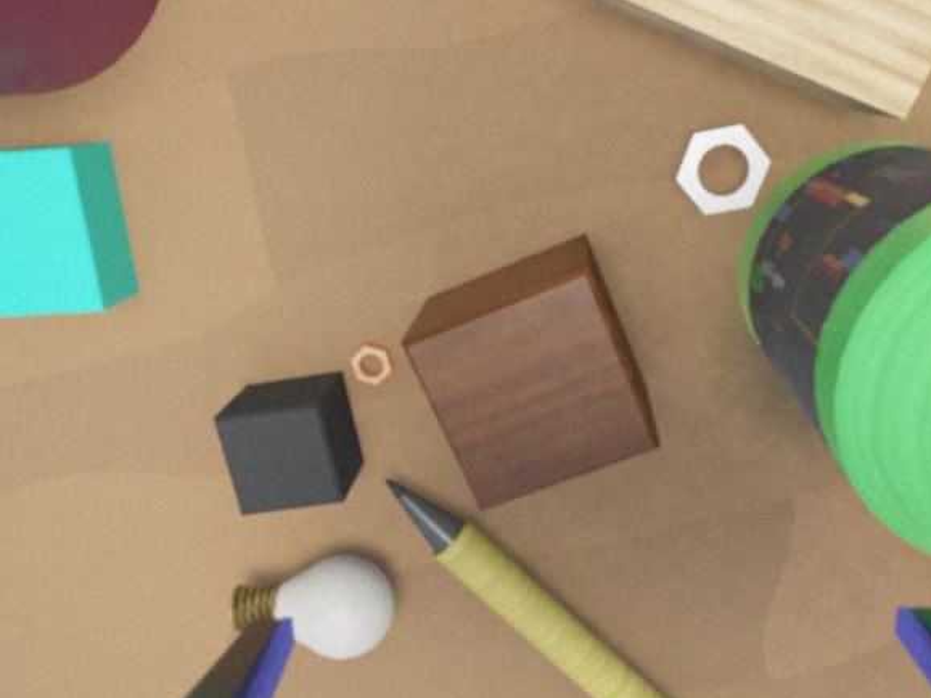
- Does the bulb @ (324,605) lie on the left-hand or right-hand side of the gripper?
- left
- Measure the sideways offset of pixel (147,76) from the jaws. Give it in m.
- 0.104 m left
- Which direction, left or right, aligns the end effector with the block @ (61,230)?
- left
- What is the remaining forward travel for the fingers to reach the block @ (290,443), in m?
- 0.097 m
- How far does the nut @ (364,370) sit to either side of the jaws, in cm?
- 5.3 cm left
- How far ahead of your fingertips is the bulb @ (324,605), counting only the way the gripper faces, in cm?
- 10.0 cm
